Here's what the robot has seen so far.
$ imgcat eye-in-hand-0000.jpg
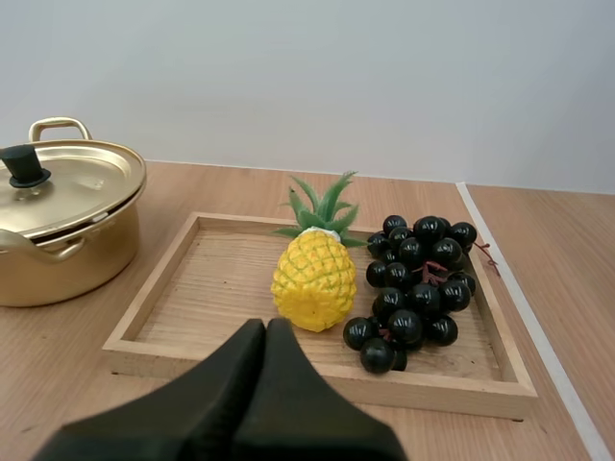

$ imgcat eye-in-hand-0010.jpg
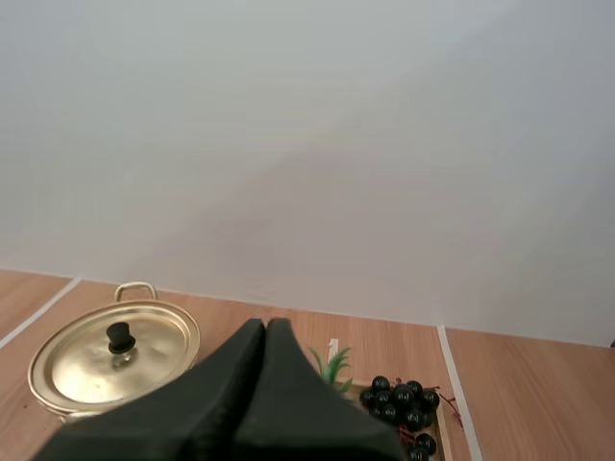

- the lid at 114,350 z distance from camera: 39.9 centimetres
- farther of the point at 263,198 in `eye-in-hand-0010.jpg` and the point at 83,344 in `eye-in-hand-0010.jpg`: the point at 263,198 in `eye-in-hand-0010.jpg`
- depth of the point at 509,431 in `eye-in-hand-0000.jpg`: 21.9 centimetres
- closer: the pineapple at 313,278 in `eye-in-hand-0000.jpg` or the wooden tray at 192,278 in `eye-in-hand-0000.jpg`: the pineapple
